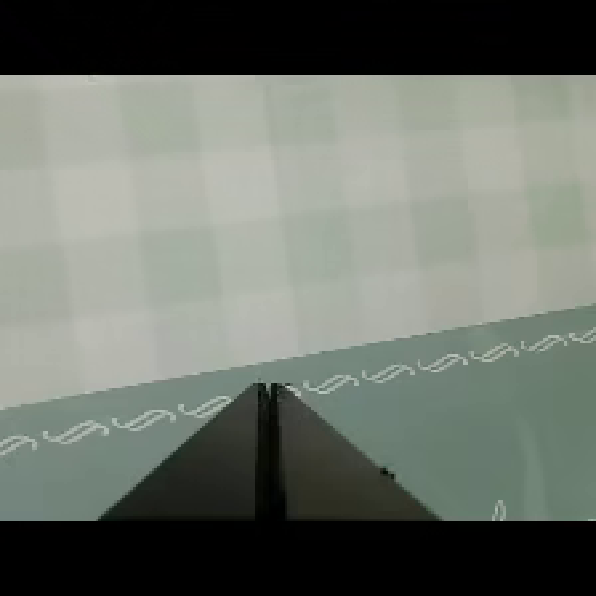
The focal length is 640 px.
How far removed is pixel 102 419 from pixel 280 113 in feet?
0.63

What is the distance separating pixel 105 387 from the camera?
33.1cm

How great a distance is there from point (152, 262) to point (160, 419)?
0.08m

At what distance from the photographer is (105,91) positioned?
0.34 m

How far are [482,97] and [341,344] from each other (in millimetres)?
175

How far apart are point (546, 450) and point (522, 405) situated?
32mm

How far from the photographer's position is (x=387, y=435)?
0.37 m

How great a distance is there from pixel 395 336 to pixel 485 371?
0.06m

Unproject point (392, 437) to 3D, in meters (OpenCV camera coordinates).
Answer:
(0.066, 0.075, 0.368)

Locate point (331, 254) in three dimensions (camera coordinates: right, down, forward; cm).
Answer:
(3.0, -3.1, 36.3)

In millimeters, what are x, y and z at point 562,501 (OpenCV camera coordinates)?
(175, 119, 393)

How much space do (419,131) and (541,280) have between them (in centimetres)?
11.9

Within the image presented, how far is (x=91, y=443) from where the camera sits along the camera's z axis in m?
0.33

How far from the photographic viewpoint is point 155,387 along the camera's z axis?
0.34m

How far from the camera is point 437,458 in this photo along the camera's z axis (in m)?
0.37

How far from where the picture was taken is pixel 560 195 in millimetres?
400

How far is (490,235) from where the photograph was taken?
1.271 ft

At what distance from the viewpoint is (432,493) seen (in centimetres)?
37.2
